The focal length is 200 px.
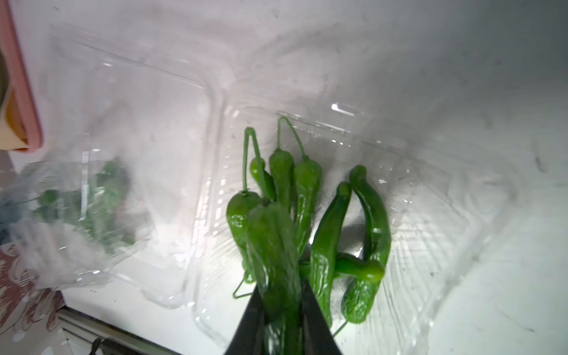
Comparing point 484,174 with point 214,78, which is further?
point 214,78

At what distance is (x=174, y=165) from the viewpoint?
207 millimetres

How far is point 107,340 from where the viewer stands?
37.4 centimetres

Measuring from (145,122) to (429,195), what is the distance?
259 mm

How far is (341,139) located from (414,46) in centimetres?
6.1

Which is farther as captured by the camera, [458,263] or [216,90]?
[216,90]

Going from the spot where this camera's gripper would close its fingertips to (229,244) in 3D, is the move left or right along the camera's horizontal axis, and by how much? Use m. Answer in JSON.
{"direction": "left", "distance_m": 0.053}

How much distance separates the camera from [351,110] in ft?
0.428

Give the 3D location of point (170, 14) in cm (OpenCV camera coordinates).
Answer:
(-9.4, -12.8, 16.9)

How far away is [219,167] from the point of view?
184 mm

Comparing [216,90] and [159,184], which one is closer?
[216,90]

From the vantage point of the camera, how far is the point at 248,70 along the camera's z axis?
6.00 inches

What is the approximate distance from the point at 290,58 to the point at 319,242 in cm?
11.8

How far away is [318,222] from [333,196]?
0.078ft

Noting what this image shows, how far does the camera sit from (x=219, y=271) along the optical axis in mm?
215

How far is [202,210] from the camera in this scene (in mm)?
205

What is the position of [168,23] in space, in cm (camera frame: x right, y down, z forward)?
(-9.8, -12.4, 17.3)

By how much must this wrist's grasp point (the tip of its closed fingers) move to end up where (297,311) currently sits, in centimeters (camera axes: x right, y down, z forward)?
(0.5, -0.3, -2.1)

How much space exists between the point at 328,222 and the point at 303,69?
0.098 meters

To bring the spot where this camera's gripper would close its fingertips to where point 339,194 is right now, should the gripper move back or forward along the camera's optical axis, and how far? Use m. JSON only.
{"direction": "forward", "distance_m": 0.037}

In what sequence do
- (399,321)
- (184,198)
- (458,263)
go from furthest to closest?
(184,198)
(399,321)
(458,263)

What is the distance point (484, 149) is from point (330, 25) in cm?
11.1

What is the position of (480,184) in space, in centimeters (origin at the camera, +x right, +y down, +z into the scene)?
(11.3, 0.5, 11.2)

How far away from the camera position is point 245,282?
19.1cm

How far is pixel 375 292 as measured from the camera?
13.1 centimetres

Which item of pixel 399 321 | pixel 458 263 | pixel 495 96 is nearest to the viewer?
pixel 495 96

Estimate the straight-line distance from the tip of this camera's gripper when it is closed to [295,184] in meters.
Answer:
0.060
